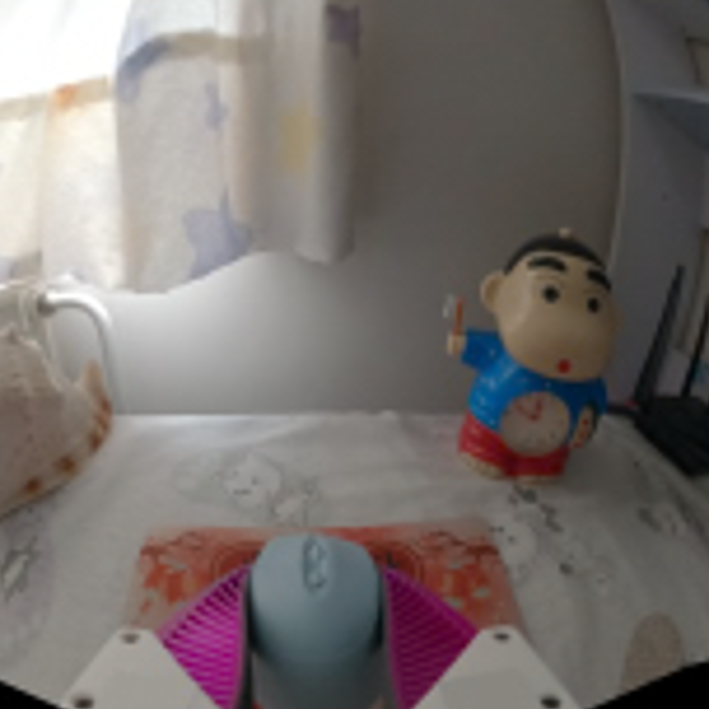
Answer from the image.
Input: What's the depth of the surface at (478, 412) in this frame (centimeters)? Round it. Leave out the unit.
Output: 35
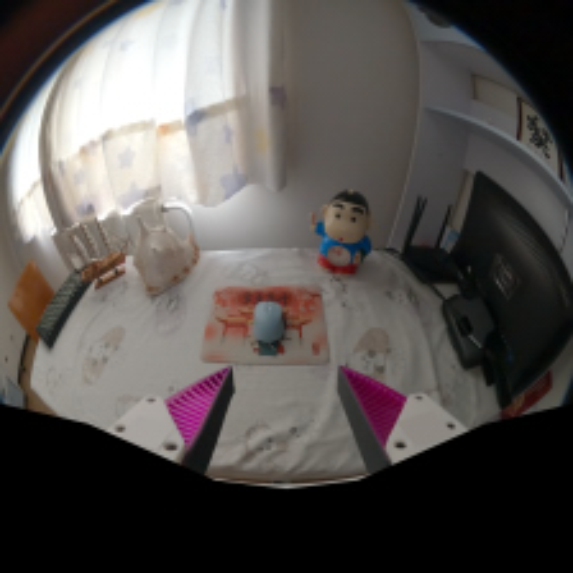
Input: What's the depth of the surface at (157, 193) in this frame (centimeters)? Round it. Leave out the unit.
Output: 71
